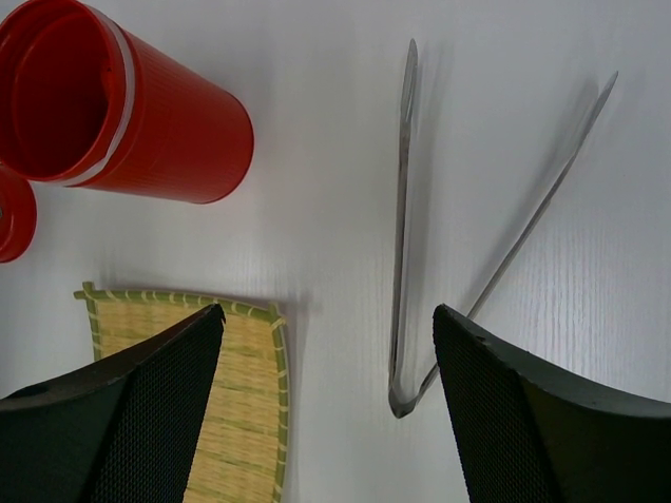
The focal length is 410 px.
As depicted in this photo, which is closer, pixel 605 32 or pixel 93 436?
pixel 93 436

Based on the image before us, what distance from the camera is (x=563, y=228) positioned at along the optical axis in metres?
0.289

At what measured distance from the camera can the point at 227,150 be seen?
32.6 cm

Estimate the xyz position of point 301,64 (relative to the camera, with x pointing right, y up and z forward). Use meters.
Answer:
(-0.029, 0.157, 0.346)

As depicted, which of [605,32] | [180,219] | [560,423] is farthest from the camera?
[180,219]

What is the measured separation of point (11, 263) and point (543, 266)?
53.4 centimetres

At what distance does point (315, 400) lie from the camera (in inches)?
13.67

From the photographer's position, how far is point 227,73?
36.7cm

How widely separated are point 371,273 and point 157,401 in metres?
0.249

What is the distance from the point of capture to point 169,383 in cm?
9.9

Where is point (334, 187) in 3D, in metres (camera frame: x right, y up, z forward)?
(0.000, 0.053, 0.339)

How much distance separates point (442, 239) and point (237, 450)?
10.09 inches

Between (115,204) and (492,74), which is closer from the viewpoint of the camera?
(492,74)

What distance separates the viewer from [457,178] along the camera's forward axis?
0.310 metres

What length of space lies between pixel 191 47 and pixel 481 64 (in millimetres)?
256

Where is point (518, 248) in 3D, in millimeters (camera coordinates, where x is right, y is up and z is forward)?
(132, 2, 297)

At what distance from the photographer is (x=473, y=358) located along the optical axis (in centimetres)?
10.6

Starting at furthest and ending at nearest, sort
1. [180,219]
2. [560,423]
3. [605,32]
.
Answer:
[180,219]
[605,32]
[560,423]

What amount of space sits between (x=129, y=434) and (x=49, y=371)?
0.458m

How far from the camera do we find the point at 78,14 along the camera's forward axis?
238 mm

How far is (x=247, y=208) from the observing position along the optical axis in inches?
14.32

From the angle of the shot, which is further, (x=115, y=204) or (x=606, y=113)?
(x=115, y=204)

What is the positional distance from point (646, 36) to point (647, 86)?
0.109 feet
